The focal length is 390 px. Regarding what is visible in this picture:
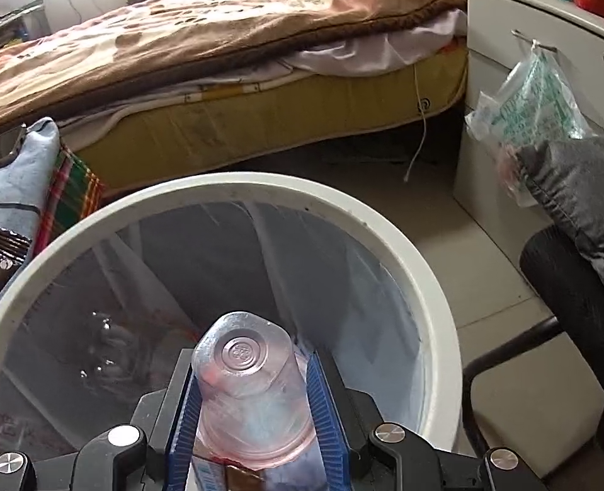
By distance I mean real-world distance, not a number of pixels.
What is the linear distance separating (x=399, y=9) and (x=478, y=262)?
577 mm

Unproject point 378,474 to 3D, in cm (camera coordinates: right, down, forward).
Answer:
(1.7, 4.6, 6.9)

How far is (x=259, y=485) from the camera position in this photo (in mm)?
167

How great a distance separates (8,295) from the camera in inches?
7.03

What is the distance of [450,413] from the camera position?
0.121 metres

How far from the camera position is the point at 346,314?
228 millimetres

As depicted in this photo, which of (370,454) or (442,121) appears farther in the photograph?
(442,121)

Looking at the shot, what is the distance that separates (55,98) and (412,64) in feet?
2.341

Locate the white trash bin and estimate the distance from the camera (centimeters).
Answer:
[433, 302], 15.6 centimeters

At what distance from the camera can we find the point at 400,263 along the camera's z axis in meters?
0.174

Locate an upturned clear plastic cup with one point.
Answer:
(250, 392)

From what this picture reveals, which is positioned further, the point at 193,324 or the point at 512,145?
the point at 512,145

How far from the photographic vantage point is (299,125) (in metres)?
0.749

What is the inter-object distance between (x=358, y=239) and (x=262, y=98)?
0.575 m

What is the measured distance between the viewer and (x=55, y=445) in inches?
6.78

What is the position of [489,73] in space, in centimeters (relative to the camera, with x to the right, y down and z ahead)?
(38.5, -34.3, 66.1)

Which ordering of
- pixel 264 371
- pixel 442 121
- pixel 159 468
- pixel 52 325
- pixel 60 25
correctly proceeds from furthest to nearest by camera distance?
pixel 60 25, pixel 442 121, pixel 52 325, pixel 264 371, pixel 159 468

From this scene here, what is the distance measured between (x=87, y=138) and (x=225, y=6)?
0.760 metres

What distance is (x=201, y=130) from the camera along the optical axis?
70.2 centimetres
